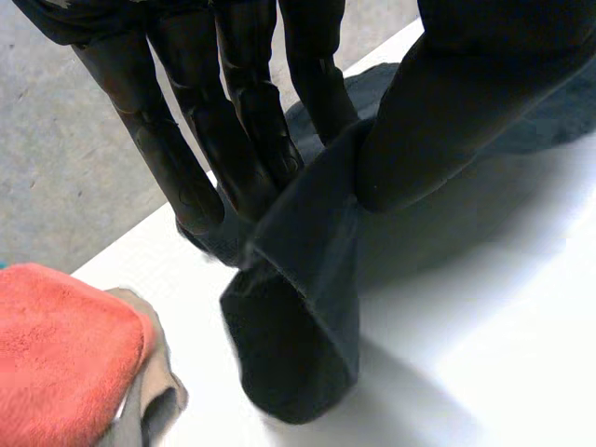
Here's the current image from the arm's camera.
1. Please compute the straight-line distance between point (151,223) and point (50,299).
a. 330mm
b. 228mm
a
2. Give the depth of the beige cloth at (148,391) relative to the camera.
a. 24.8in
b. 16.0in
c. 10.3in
c
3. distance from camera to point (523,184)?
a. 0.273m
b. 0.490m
a
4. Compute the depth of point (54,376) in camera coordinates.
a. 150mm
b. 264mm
b
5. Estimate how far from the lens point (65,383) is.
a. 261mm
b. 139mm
a
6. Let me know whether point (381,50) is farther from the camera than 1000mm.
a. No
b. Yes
a
